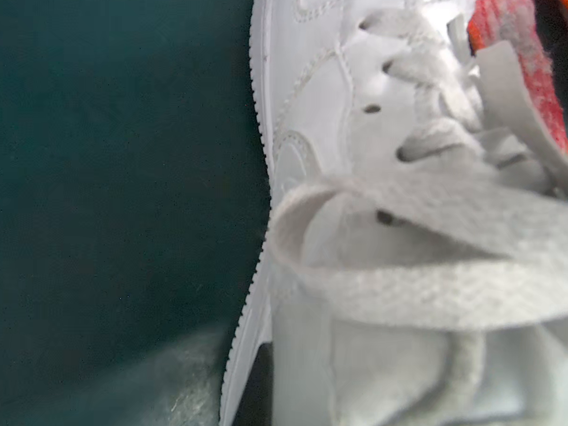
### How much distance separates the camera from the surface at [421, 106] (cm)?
About 7.9cm

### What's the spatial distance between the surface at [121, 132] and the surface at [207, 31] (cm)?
About 6.0cm

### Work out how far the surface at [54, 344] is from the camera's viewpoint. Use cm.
About 13.1cm

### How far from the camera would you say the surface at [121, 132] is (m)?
About 0.137m

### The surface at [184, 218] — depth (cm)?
About 14.6cm

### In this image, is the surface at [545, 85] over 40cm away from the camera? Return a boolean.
False

